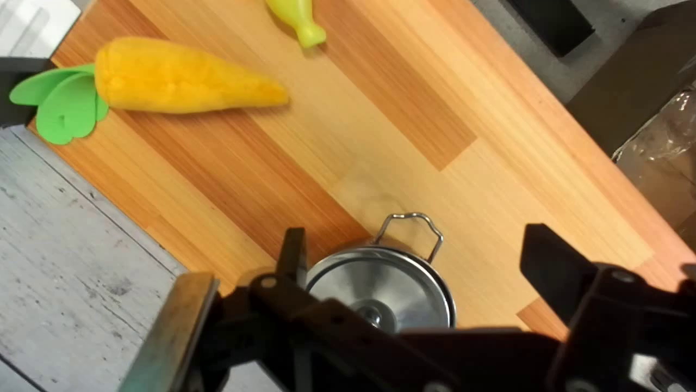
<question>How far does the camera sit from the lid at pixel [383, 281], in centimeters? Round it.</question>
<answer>around 25 centimeters</answer>
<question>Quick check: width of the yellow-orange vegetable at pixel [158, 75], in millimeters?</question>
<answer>around 36 millimeters</answer>
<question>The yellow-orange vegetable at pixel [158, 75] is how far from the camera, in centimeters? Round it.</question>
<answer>around 22 centimeters</answer>
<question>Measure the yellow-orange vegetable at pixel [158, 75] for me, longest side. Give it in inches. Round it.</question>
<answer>around 4 inches</answer>
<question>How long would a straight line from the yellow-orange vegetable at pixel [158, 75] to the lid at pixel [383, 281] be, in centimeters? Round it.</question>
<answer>around 17 centimeters</answer>
